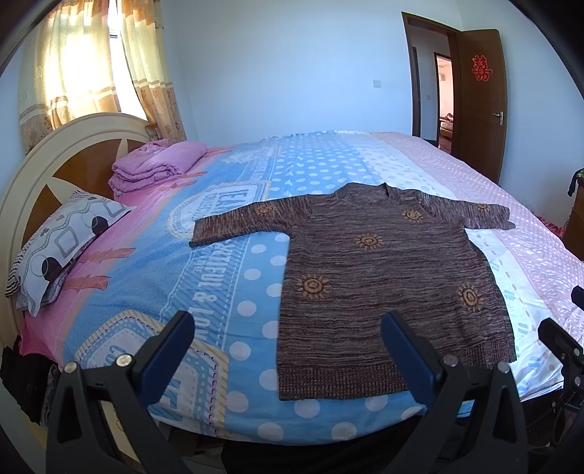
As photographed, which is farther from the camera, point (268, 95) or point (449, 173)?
point (268, 95)

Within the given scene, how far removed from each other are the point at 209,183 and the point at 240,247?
18.90 inches

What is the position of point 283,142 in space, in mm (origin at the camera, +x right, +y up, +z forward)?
(-12, 653, 1261)

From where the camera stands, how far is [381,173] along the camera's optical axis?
0.686m

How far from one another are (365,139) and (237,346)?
1.298 metres

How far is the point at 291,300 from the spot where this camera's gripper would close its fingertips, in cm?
20.6

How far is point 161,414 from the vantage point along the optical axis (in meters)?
0.207

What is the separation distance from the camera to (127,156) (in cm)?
97.8

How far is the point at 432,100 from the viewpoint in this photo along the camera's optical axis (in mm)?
2841

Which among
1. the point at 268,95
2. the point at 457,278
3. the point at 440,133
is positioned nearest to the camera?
the point at 457,278

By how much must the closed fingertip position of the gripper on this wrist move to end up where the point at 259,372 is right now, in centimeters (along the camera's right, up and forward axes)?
(-3.3, -12.6, 12.5)

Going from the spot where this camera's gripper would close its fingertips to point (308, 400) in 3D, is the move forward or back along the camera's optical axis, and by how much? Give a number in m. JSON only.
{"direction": "forward", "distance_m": 0.092}

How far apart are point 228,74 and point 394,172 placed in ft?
7.040

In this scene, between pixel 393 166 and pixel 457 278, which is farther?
pixel 393 166

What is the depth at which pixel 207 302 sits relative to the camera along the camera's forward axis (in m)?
0.347

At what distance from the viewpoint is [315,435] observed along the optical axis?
19.2 cm

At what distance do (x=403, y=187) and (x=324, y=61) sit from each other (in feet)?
6.718

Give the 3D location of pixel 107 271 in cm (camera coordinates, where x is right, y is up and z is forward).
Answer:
(-45.5, -5.7, 43.8)

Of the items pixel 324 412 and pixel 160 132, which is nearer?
pixel 324 412

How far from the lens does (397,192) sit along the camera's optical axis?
1.770 feet

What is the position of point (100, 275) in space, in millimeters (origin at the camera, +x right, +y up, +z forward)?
(-474, -69, 424)

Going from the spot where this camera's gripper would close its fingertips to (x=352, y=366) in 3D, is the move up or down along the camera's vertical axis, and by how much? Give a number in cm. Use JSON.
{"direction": "down", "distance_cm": 11.2}

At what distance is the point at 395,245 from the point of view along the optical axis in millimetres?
392

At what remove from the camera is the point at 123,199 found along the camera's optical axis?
90.7 centimetres

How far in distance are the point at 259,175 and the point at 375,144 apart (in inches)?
27.63

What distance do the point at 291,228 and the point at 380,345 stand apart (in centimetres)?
30.5

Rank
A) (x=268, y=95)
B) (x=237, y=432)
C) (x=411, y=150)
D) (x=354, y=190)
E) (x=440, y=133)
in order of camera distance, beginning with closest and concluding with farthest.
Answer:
(x=237, y=432)
(x=354, y=190)
(x=411, y=150)
(x=268, y=95)
(x=440, y=133)
